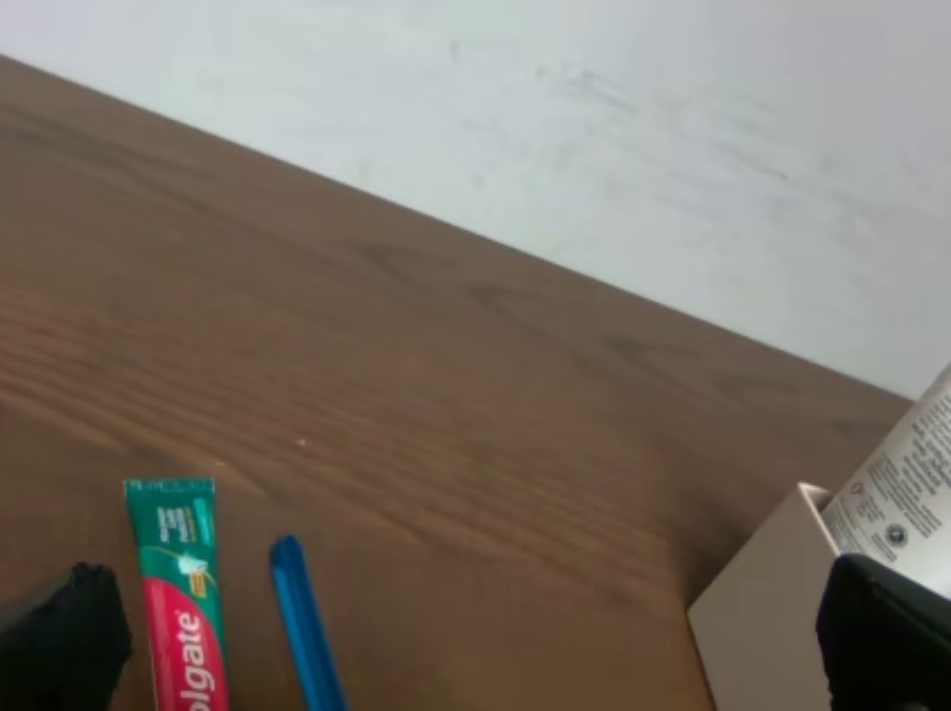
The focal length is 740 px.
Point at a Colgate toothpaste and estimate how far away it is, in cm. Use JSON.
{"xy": [170, 504], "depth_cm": 27.1}
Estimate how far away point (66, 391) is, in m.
0.32
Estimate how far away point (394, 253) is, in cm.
53.6
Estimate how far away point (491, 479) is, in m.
0.38
